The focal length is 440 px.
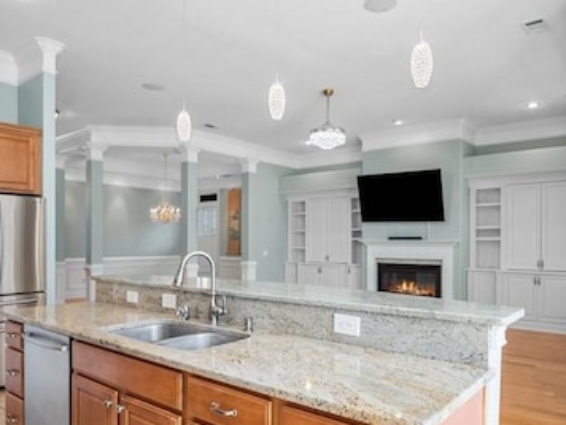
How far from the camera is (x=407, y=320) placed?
5.65 ft

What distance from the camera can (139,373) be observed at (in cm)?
182

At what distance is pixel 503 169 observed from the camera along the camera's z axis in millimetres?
6493

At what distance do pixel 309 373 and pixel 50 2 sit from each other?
3.59 metres

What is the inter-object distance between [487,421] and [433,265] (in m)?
5.60

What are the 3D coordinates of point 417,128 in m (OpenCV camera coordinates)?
(2.14, -1.31, 7.05)

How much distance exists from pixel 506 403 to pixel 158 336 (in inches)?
115

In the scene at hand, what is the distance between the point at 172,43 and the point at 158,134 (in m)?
3.28

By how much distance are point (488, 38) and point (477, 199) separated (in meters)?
3.56

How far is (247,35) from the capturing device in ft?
13.6

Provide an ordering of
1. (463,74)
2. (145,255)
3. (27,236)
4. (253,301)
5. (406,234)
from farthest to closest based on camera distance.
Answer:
(145,255), (406,234), (463,74), (27,236), (253,301)

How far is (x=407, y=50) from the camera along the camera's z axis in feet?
14.3

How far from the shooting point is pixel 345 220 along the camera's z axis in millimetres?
8452

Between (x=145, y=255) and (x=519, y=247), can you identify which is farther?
(x=145, y=255)

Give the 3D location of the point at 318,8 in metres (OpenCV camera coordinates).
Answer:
(0.29, -1.60, 3.64)

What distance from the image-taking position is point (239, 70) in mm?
4981

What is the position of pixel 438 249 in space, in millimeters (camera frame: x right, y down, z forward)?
(2426, 586, 6786)

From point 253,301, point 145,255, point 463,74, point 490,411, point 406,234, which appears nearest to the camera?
point 490,411

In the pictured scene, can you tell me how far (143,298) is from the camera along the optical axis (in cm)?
293

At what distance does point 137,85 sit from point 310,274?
499 centimetres

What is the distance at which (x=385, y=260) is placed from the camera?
7344 millimetres

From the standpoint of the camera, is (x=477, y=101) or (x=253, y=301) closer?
(x=253, y=301)

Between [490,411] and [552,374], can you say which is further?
[552,374]
